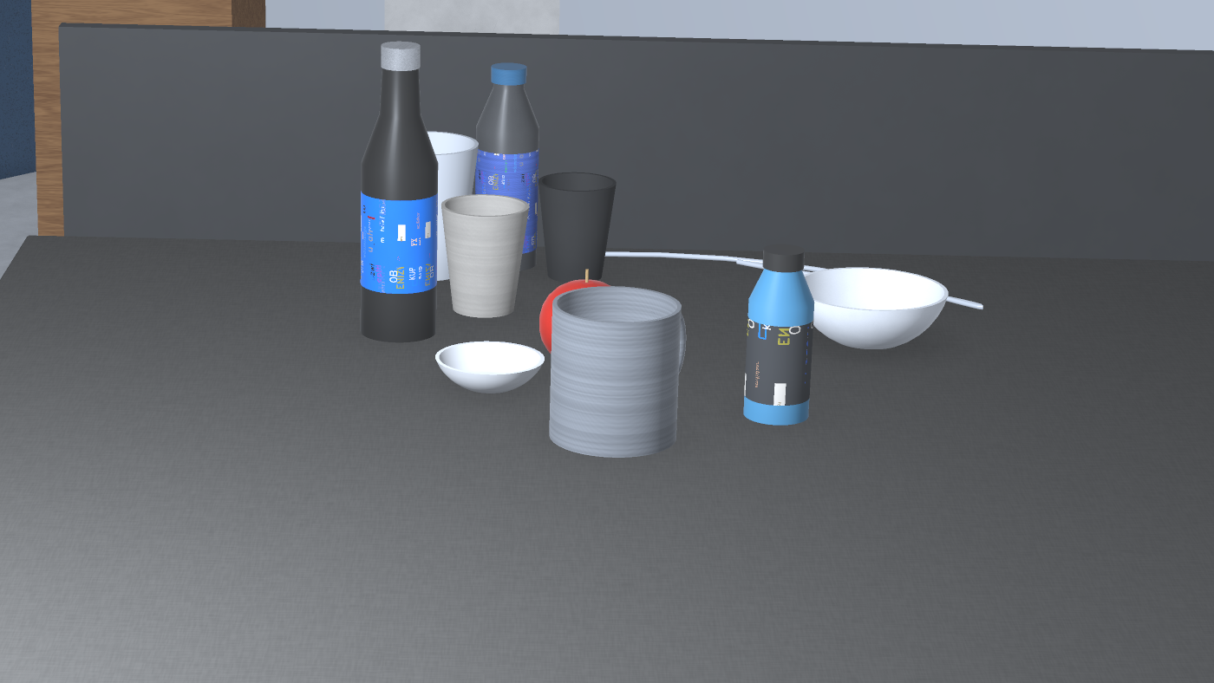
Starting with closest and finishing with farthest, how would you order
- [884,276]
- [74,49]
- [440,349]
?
[440,349] → [884,276] → [74,49]

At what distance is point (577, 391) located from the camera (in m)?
2.028

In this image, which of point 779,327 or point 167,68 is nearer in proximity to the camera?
point 779,327

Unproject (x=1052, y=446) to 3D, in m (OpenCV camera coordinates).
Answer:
(0.320, 0.076, 2.083)

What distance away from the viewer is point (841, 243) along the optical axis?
9.314 feet

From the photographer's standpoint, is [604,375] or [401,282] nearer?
[604,375]

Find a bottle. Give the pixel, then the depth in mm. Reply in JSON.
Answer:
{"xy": [399, 209], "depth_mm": 2242}

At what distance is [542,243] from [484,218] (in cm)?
52.4

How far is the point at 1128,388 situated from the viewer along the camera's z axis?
7.275 ft

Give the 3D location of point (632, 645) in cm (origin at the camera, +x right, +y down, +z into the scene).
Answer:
(1.5, 18.0, 171.9)

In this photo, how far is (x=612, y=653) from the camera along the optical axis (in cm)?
170.6

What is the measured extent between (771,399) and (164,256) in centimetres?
64.1

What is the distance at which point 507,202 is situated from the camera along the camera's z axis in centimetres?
237.0

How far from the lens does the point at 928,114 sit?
280.2 centimetres

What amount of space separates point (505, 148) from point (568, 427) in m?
0.464

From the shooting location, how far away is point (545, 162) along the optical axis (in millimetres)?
2807

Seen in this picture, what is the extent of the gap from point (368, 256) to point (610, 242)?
0.600 m

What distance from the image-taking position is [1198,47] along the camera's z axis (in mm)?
4880
